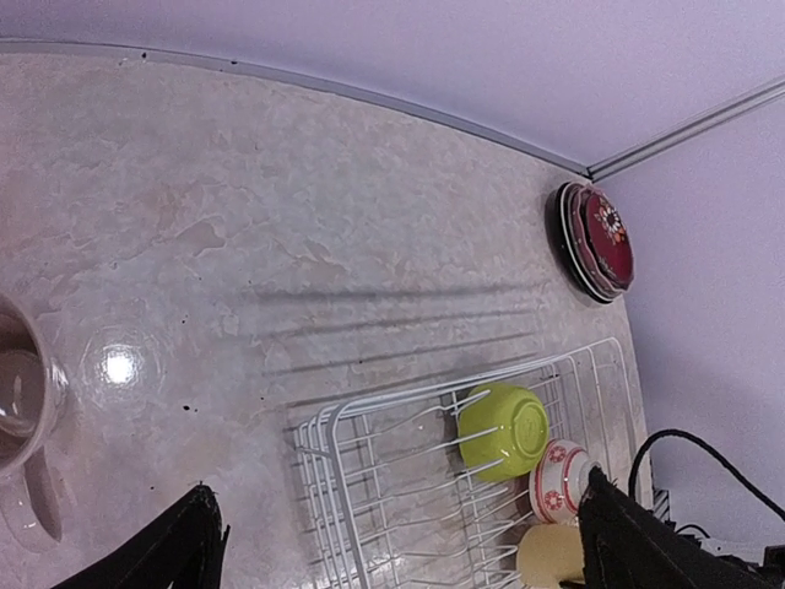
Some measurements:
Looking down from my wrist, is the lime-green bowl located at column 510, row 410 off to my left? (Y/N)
N.

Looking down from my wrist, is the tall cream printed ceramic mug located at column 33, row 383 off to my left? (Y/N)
Y.

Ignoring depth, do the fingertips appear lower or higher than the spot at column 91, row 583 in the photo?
Higher.

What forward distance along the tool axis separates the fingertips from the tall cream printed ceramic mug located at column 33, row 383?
0.120 m.

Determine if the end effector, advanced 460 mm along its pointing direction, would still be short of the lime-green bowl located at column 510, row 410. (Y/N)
N.

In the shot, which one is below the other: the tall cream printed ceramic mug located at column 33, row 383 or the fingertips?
The fingertips.

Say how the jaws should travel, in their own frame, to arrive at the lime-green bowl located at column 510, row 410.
Right 0.114 m, down 0.191 m, forward 0.250 m.

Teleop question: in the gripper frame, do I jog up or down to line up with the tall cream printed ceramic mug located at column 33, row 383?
Down.

